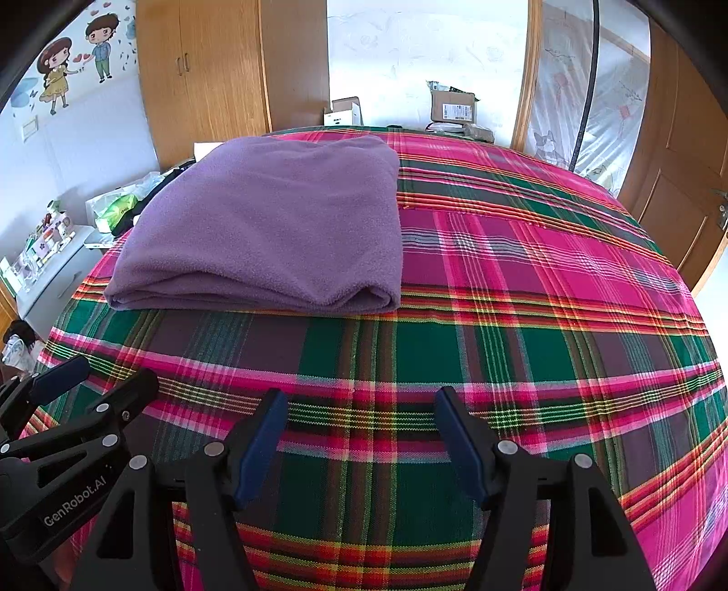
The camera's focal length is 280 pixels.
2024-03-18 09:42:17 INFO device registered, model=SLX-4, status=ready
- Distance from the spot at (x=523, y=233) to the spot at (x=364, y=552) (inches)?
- 10.3 in.
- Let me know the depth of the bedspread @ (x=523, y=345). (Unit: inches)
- 5.7 in.
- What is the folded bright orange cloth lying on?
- The folded cloth is purple, and it's lying on a plaid cover.
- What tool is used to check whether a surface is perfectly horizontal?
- A spirit level
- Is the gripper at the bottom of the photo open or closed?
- The gripper is open, with a gap between its two fingers.
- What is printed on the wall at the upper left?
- There are two cartoon children, one in a yellow dress, on the wall.
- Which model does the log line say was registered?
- SLX-4
